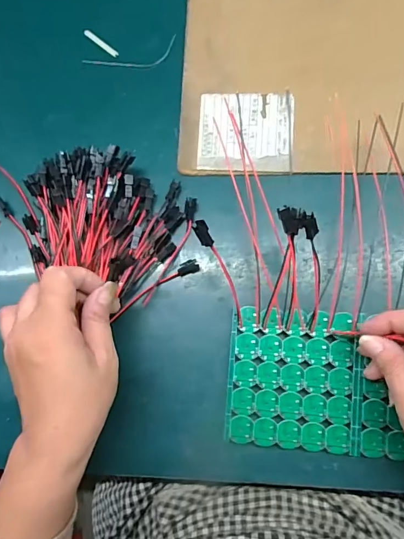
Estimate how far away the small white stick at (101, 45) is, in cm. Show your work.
Endpoints: (83, 30), (118, 57)
True span ≈ 4.1 cm
Span in pixels = √((118 - 83)² + (57 - 30)²) = 44 px
Focal length ≈ 390 px
Distance = focal length · true span / span in pixels = 390 · 4.1 / 44 = 36.3 cm
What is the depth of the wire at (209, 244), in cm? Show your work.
Endpoints: (193, 222), (242, 323)
True span ≈ 8.2 cm
Span in pixels = √((242 - 193)² + (323 - 222)²) = 112 px
Distance = focal length · true span / span in pixels = 390 · 8.2 / 112 = 28.6 cm
